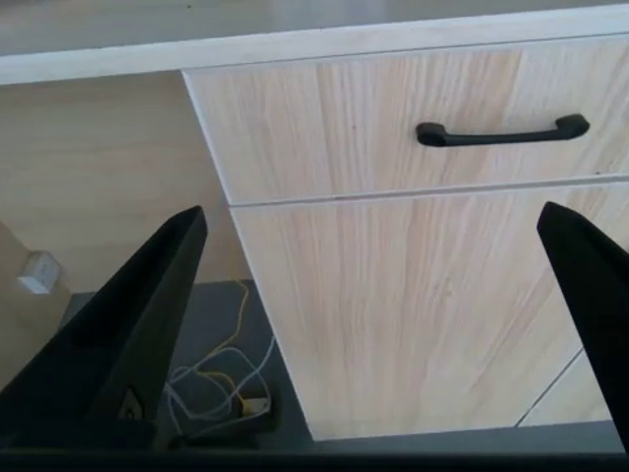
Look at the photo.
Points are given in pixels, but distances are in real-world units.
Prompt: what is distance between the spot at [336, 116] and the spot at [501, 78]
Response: The distance of the spot at [336, 116] from the spot at [501, 78] is about 4.6 inches.

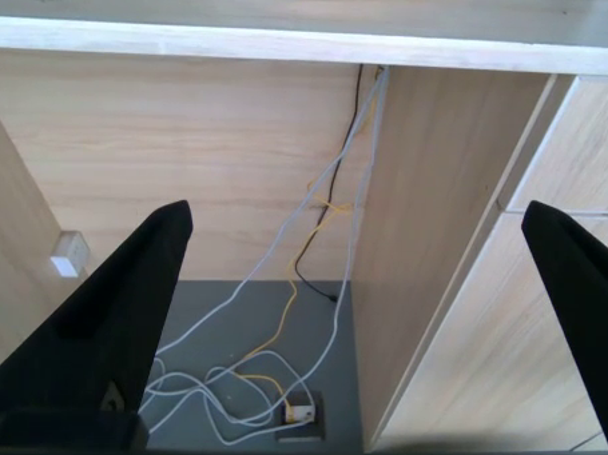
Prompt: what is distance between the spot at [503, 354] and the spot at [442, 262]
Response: The distance of the spot at [503, 354] from the spot at [442, 262] is about 7.3 inches.

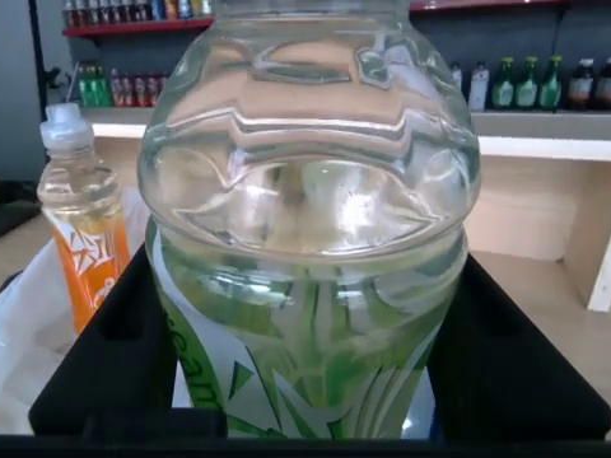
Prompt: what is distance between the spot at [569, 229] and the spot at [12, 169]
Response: The distance of the spot at [569, 229] from the spot at [12, 169] is about 31.2 inches.

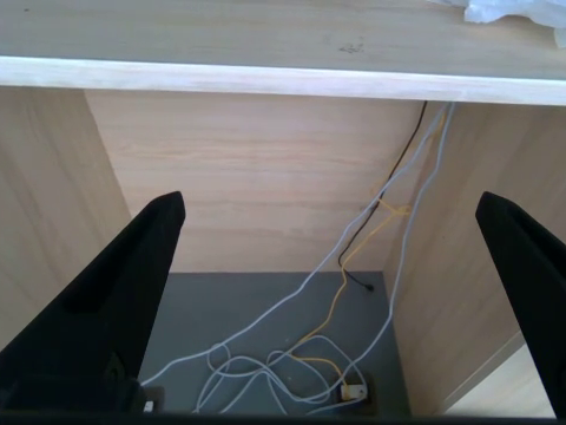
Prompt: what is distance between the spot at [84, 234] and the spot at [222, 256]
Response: The distance of the spot at [84, 234] from the spot at [222, 256] is about 18.9 inches.

